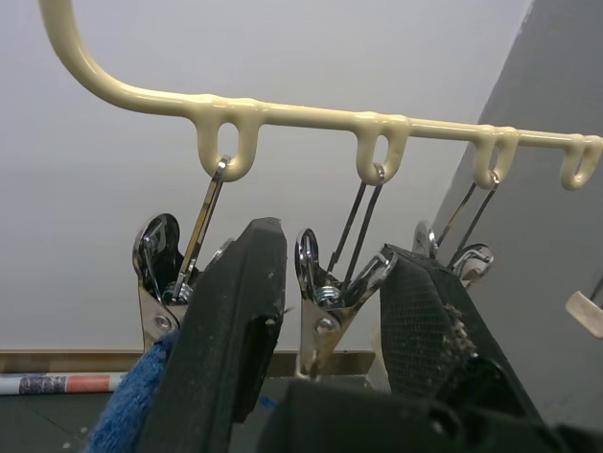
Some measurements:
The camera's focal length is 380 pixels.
the outermost clip at [160, 284] distance to camera: 10.0 cm.
foreground pick, pixel [487, 357] vs pixel [175, 324]: Pixel [487, 357].
estimated 3D distance, pixel [421, 98] to the outermost clip at [160, 284]: 71.2 cm.
pixel [425, 122] depth value: 14.6 cm.
